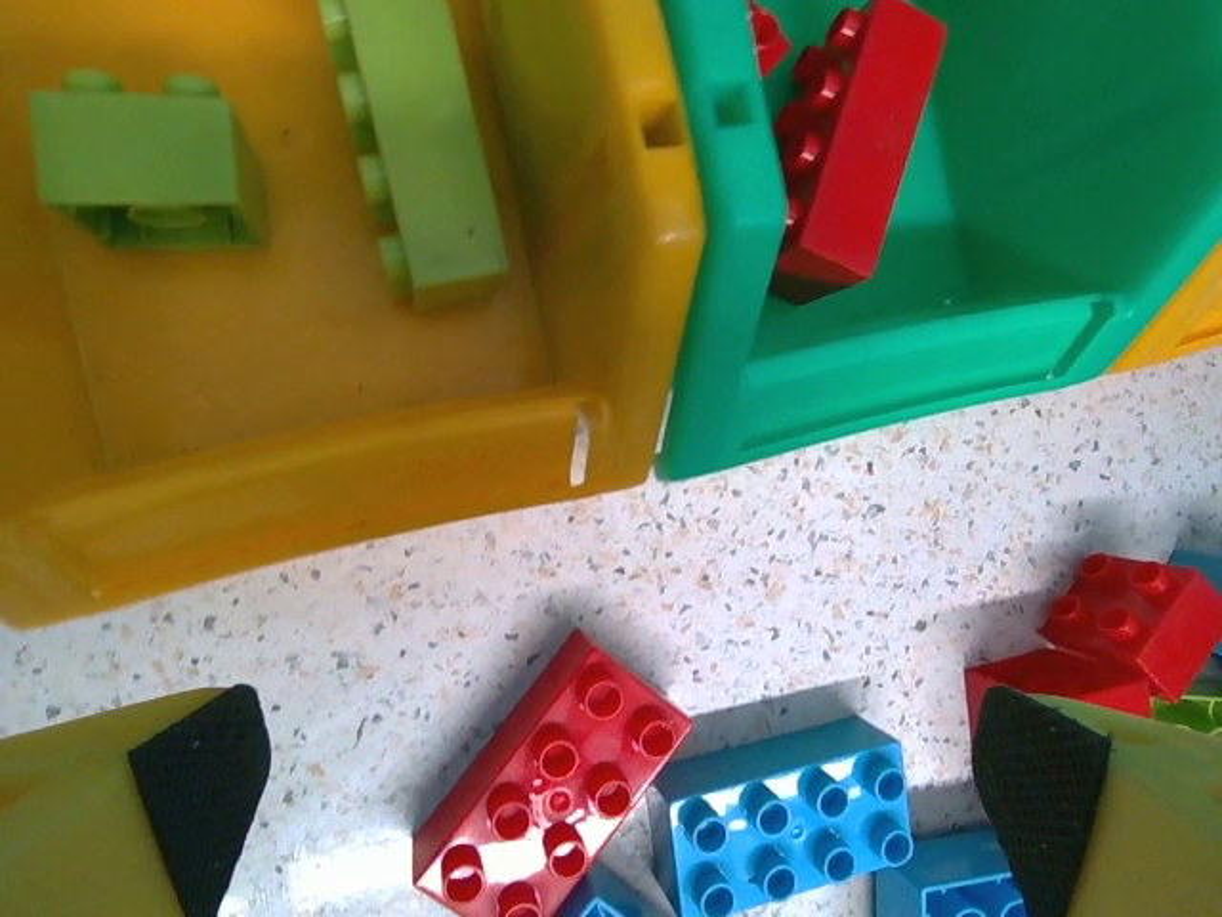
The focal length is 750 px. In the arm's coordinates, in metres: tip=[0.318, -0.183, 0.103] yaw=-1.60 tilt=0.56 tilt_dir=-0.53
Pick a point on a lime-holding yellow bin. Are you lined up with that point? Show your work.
Lime-holding yellow bin: pixel (218, 411)
Where the gripper would land: (513, 603)
Offset right in the image ≈ -0.065 m
Offset up in the image ≈ 0.045 m
Image right, in the arm's axes = (cos(yaw), sin(yaw)) = (cos(-1.60), sin(-1.60)) = (-0.029, -1.000)
Image up, in the arm's axes = (-sin(yaw), cos(yaw)) = (1.000, -0.029)
Move = offset right × image right + offset up × image up = -0.065 × (-0.029, -1.000) + 0.045 × (1.000, -0.029) = (0.047, 0.064) m
Target = tip + move = (0.318, -0.183) + (0.047, 0.064) = (0.365, -0.119) m
Distance to move = √(0.047² + 0.064²) = 0.079 m
Lined up (within 0.02 m)? 0.079 ≥ 0.02, so no
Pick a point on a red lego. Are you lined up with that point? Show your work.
Red lego: pixel (524, 822)
Where the gripper would land: (513, 603)
Offset right in the image ≈ -0.001 m
Offset up in the image ≈ -0.044 m
Image right, in the arm's axes = (cos(yaw), sin(yaw)) = (cos(-1.60), sin(-1.60)) = (-0.029, -1.000)
Image up, in the arm's axes = (-sin(yaw), cos(yaw)) = (1.000, -0.029)
Move = offset right × image right + offset up × image up = -0.001 × (-0.029, -1.000) + (-0.044) × (1.000, -0.029) = (-0.044, 0.002) m
Target = tip + move = (0.318, -0.183) + (-0.044, 0.002) = (0.274, -0.181) m
Distance to move = √((-0.044)² + 0.002²) = 0.044 m
Lined up (within 0.02 m)? 0.044 ≥ 0.02, so no
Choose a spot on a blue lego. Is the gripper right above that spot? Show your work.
Blue lego: pixel (770, 820)
Where the gripper would land: (513, 603)
Offset right in the image ≈ 0.059 m
Offset up in the image ≈ -0.051 m
Image right, in the arm's axes = (cos(yaw), sin(yaw)) = (cos(-1.60), sin(-1.60)) = (-0.029, -1.000)
Image up, in the arm's axes = (-sin(yaw), cos(yaw)) = (1.000, -0.029)
Move = offset right × image right + offset up × image up = 0.059 × (-0.029, -1.000) + (-0.051) × (1.000, -0.029) = (-0.053, -0.058) m
Target = tip + move = (0.318, -0.183) + (-0.053, -0.058) = (0.265, -0.241) m
Distance to move = √((-0.053)² + (-0.058)²) = 0.079 m
Lined up (within 0.02 m)? 0.079 ≥ 0.02, so no
